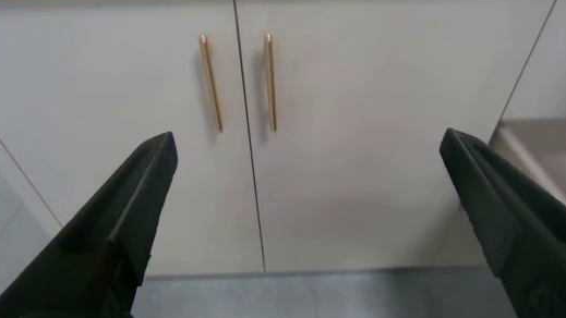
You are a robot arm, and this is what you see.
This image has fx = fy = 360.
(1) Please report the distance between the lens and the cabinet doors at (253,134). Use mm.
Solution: 570 mm.
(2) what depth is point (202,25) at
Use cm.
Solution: 44.3 cm.
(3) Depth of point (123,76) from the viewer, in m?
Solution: 0.485 m.
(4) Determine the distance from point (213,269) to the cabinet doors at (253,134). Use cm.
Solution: 42.5 cm.
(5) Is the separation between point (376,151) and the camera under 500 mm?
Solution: No.
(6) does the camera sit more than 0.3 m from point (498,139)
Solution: Yes.
